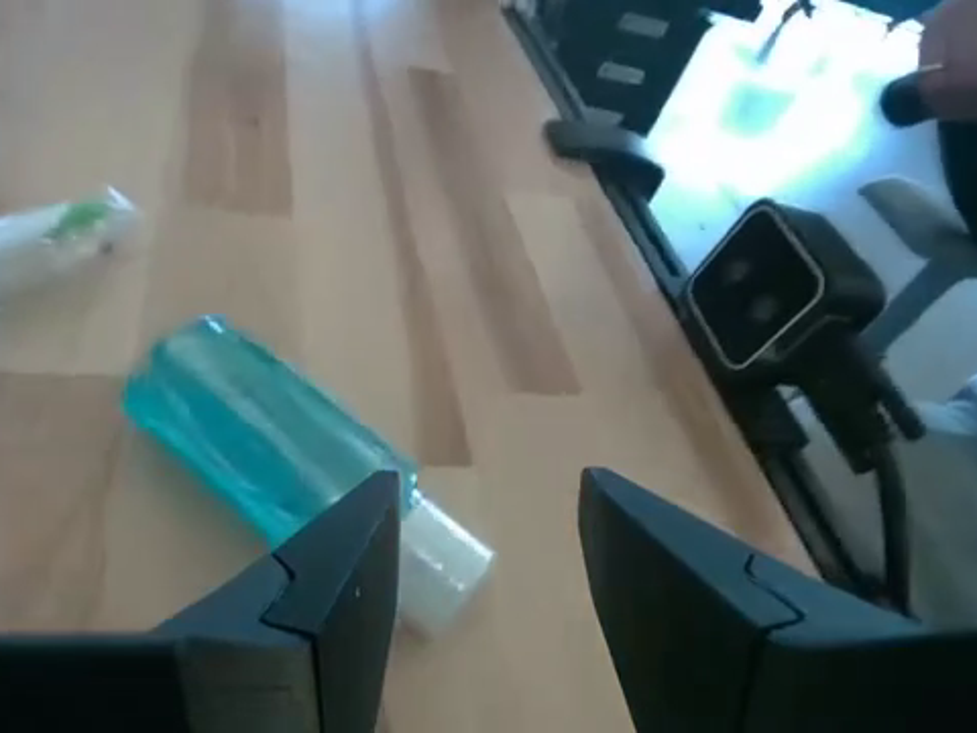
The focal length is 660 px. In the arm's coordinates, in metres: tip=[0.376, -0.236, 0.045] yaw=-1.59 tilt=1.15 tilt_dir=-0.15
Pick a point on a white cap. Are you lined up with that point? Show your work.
White cap: at (444, 567)
Spot straight below the gripper: (439, 584)
Gap right in the picture ≈ 0.001 m
Gap up in the picture ≈ 0.003 m
Picture right, in the arm's axes = (cos(yaw), sin(yaw)) = (cos(-1.59), sin(-1.59)) = (-0.019, -1.000)
Picture up, in the arm's axes = (-sin(yaw), cos(yaw)) = (1.000, -0.019)
Move = gap right * picture right + gap up * picture up = 0.001 * (-0.019, -1.000) + 0.003 * (1.000, -0.019) = (0.003, -0.001) m
New position = tip + move = (0.376, -0.236) + (0.003, -0.001) = (0.379, -0.237) m
Distance to move = sqrt(0.003^2 + (-0.001)^2) = 0.003 m
Lined up (within 0.02 m)? 0.003 < 0.02, so yes
